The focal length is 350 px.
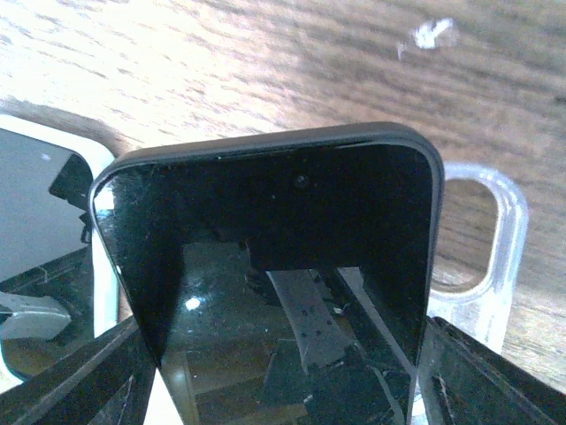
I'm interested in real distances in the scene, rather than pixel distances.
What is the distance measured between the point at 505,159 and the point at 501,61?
0.090 feet

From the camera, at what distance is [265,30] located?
112mm

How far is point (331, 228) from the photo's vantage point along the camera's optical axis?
7.5cm

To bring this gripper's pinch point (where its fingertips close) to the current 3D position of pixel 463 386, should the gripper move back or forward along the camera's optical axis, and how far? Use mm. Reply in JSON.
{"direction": "back", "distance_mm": 32}

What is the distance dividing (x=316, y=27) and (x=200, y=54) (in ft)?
0.14

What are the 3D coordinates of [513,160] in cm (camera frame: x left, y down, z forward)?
(-6.8, -1.5, 10.0)

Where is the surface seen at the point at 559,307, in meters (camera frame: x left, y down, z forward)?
(-0.087, 0.030, 0.107)

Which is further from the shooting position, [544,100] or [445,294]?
[445,294]

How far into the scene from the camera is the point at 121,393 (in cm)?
6.8

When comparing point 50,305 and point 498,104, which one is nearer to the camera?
point 498,104

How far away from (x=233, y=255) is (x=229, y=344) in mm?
28

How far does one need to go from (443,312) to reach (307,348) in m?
0.06

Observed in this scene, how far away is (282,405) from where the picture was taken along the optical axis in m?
0.10

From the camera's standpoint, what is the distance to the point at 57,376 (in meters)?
0.06

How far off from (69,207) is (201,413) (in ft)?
0.33

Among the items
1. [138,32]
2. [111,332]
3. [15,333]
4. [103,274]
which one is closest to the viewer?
[111,332]

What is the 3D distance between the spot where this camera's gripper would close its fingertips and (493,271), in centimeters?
7.0

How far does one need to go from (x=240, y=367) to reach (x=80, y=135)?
12.0 centimetres

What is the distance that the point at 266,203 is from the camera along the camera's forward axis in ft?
0.24

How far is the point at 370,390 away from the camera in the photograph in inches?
3.68

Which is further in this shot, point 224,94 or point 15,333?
point 15,333

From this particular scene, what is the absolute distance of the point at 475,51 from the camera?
0.312 feet

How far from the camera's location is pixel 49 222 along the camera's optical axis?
153 mm

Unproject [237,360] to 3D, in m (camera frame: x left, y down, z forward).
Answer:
(0.012, 0.040, 0.093)

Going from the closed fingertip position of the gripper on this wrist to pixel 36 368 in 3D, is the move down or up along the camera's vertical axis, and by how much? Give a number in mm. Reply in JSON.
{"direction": "down", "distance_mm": 52}

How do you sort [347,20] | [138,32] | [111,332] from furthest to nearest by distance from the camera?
[138,32] > [347,20] > [111,332]

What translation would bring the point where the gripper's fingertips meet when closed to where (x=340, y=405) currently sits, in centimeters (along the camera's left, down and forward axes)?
(-1.5, 2.1, 0.3)
